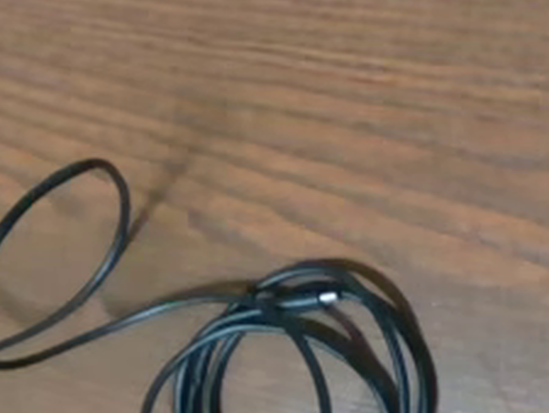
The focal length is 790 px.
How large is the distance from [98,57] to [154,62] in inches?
1.35

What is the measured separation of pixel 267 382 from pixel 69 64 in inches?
7.65

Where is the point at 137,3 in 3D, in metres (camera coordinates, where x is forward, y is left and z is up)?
(0.409, 0.065, 0.098)

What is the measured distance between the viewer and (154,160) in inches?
15.29

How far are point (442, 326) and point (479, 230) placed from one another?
0.134 feet

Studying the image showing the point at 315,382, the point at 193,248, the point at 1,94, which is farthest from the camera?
the point at 1,94

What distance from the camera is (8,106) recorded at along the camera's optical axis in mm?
437

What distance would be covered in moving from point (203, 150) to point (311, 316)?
0.312 ft

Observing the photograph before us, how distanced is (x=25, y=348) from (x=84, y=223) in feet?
0.23

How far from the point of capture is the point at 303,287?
1.109 ft

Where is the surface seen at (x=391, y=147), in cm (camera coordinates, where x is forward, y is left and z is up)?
(33.3, -5.0, 2.4)

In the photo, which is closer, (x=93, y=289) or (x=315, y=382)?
(x=315, y=382)

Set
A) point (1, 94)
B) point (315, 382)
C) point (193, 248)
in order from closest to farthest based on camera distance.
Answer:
point (315, 382) < point (193, 248) < point (1, 94)

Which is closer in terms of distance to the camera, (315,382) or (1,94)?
(315,382)

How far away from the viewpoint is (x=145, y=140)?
39.3 centimetres

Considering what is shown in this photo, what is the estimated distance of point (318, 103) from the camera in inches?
13.90

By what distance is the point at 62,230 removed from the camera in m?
0.41

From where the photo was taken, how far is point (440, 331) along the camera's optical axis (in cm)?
31.0

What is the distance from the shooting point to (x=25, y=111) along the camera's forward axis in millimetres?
431

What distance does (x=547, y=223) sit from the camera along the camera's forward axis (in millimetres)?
298

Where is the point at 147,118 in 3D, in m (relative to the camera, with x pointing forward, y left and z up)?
(0.394, 0.059, 0.041)

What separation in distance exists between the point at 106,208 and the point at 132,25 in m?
0.09
